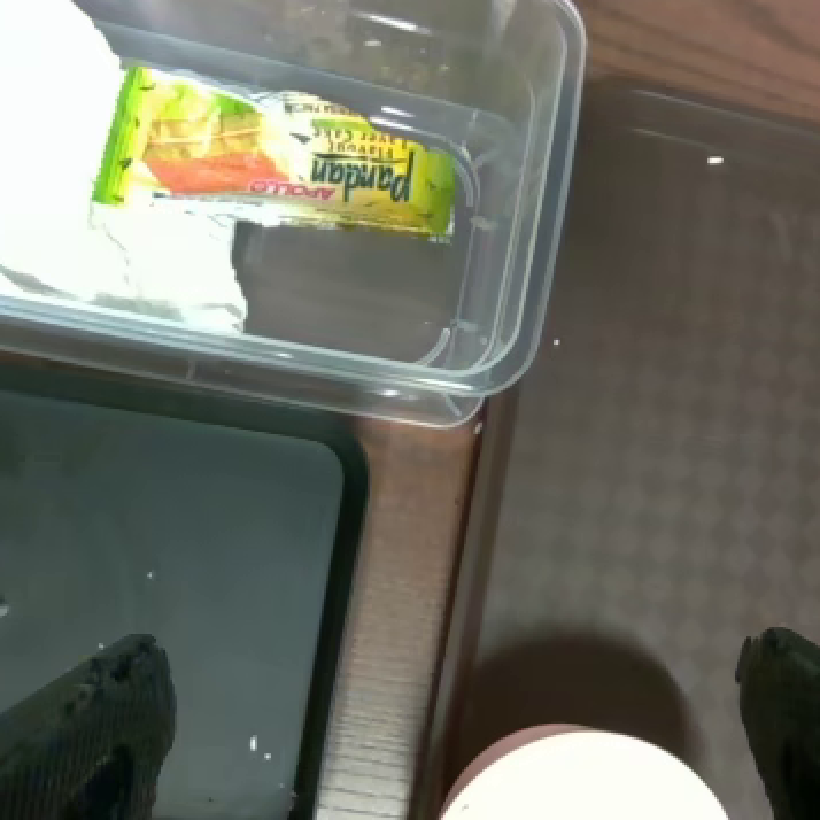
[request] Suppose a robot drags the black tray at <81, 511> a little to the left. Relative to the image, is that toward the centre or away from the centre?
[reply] Away from the centre.
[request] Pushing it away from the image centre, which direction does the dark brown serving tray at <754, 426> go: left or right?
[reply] Right.
